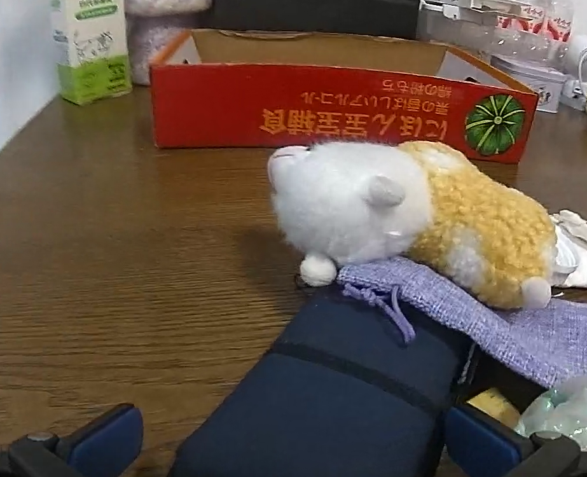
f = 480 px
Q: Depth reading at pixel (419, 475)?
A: 12.5 cm
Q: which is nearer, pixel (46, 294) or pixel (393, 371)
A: pixel (393, 371)
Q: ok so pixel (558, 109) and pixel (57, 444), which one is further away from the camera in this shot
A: pixel (558, 109)
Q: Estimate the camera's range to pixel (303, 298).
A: 22.4 cm
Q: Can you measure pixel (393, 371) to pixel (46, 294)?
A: 17.5 cm
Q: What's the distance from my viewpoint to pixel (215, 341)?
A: 19.7 cm
